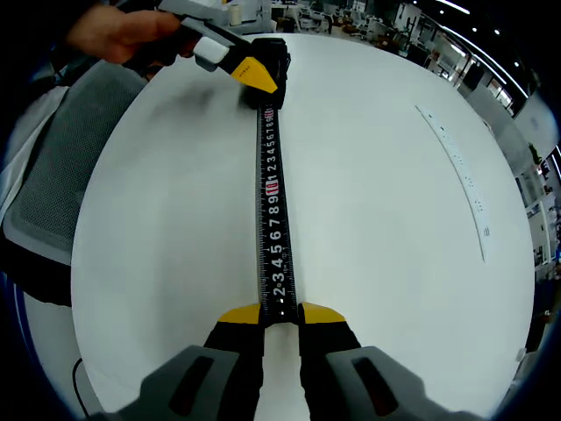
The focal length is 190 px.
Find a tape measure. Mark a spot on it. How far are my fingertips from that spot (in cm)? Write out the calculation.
Where the fingertips would meet: at (289, 301), depth ≈ 12.5 cm
Tape measure: at (279, 304), depth ≈ 11.0 cm
Forward = object depth - fingertip depth = 11.0 - 12.5 = -1.5 cm
Right of the fingertips ≈ -0.7 cm
Down from the fingertips ≈ -0.5 cm
Distance = √(forward² + right² + down²) = √((-1.5)² + (-0.7)² + (-0.5)²) = 1.7 cm
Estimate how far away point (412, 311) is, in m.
0.126
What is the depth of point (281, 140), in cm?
18.5
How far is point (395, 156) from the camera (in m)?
0.188
